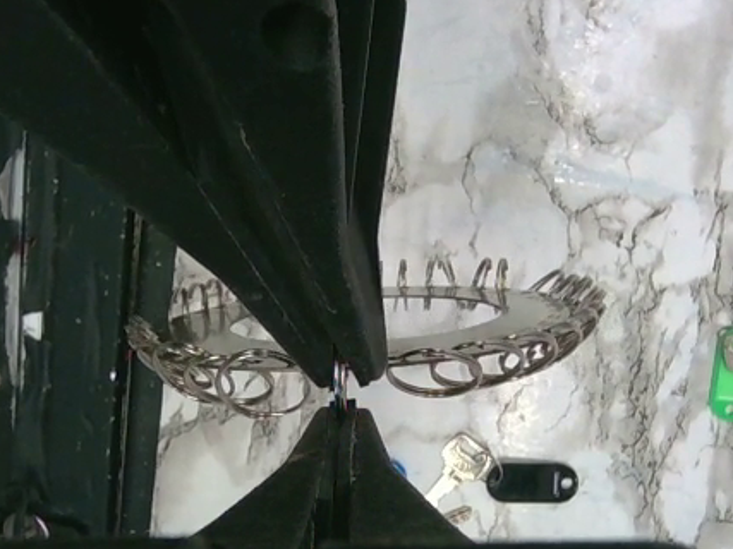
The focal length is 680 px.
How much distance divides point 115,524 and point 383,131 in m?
0.355

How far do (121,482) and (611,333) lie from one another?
11.59 inches

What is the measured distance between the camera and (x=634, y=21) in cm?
32.5

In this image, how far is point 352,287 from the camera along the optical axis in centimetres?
11.7

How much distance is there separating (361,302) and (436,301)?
0.234 meters

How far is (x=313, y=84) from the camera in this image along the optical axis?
0.084 m

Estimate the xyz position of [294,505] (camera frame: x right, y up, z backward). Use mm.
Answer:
(-10, -31, -88)

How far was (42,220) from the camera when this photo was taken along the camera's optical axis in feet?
1.246

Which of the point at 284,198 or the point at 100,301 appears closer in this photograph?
the point at 284,198

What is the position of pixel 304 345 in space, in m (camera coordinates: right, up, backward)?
(-0.012, -0.013, -0.126)

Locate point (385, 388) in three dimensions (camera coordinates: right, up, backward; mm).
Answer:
(10, -62, -361)

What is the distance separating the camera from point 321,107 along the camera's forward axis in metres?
0.087

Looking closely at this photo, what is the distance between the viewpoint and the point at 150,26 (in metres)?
0.079

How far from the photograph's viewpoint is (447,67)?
1.116ft

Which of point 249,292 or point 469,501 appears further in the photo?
point 469,501

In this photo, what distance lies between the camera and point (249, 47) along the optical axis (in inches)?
3.08

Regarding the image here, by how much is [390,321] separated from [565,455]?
0.385ft

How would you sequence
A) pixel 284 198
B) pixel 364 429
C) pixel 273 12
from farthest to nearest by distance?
1. pixel 364 429
2. pixel 284 198
3. pixel 273 12

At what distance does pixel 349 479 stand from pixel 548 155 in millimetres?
270

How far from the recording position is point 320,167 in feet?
0.312

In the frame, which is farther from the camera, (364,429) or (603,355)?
(603,355)

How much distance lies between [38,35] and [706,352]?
1.113ft

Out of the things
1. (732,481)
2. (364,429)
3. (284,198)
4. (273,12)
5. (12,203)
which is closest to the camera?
(273,12)
